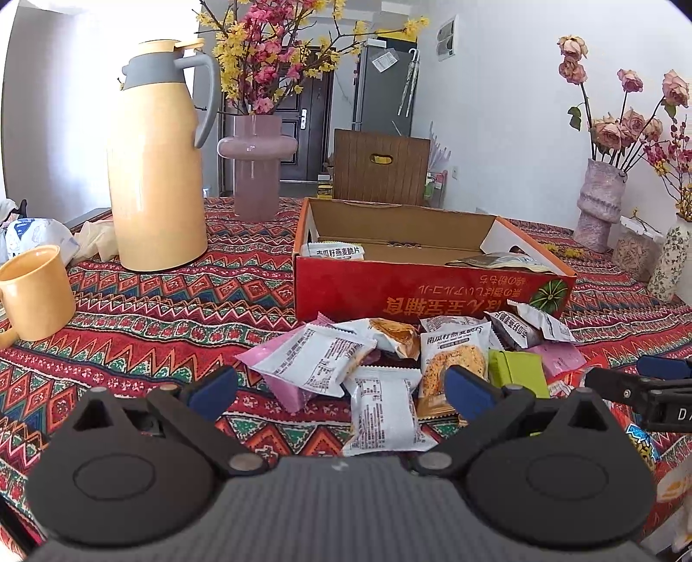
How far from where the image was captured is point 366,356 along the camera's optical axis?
255 mm

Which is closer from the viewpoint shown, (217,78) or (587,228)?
(217,78)

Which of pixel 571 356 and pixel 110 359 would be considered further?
pixel 571 356

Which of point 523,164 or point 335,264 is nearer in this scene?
point 335,264

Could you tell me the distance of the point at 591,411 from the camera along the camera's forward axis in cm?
6.8

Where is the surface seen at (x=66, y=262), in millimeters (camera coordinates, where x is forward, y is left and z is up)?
(354, 414, 39)

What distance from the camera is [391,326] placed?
0.891 feet

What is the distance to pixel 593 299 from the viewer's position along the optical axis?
0.41 metres

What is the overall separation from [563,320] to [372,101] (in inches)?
118.76

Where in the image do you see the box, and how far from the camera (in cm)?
[427, 285], 30.0 cm

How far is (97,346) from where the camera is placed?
242 millimetres

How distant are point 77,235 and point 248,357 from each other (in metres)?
0.42

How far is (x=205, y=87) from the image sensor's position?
2415 mm

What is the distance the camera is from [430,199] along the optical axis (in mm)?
2118

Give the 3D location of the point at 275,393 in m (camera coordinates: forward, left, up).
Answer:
(0.210, 0.045, -0.072)

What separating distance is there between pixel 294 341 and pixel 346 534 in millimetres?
202

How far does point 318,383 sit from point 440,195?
2178 mm

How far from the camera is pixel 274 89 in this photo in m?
0.48
